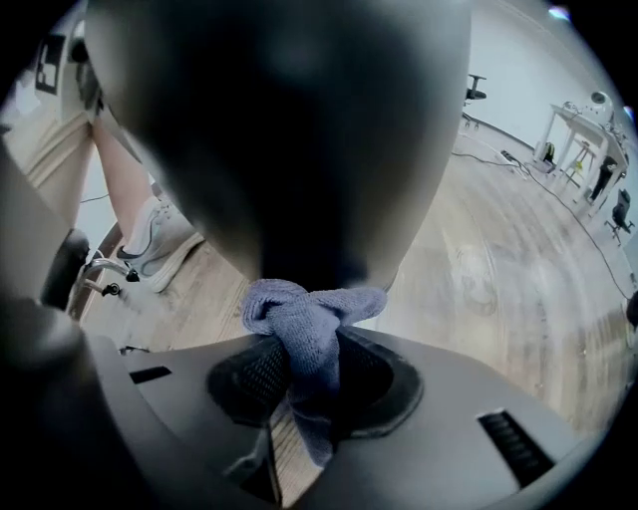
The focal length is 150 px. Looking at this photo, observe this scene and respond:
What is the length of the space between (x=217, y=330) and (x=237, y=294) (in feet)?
0.199

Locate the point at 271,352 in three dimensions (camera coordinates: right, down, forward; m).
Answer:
(-0.024, 0.053, 0.070)

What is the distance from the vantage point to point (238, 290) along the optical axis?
0.700 ft

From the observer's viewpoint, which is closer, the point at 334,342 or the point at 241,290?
the point at 334,342

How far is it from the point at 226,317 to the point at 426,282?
0.281 metres

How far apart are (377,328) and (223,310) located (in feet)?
0.693

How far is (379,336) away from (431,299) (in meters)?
0.134

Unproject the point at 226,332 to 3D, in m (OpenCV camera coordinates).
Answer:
(-0.123, 0.110, 0.177)

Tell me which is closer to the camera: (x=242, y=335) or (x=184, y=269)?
(x=242, y=335)

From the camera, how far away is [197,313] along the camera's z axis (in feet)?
0.648

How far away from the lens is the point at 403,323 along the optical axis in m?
0.150

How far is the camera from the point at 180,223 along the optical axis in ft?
0.769

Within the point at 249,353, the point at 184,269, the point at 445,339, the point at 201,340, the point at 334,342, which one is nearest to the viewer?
the point at 249,353

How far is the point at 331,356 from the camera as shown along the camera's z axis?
3.25 inches

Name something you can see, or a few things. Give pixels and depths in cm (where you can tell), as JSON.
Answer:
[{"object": "blue-grey cloth", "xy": [300, 308], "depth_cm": 8.2}, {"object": "black trash bin", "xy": [288, 128]}]

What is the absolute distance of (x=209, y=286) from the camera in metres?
0.225

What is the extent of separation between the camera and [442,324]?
13.8 centimetres

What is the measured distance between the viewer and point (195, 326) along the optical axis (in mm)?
185
